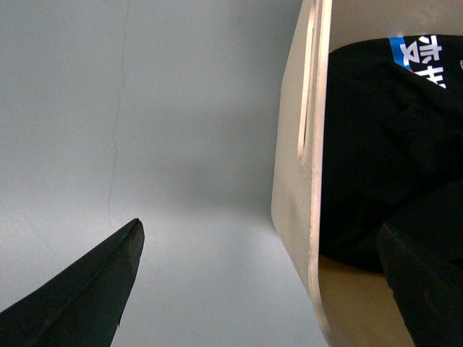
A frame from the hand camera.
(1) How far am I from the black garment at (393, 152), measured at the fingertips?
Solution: Around 23.5 centimetres.
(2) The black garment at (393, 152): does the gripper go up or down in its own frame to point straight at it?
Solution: Down.
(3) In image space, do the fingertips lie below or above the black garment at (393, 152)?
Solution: Below.
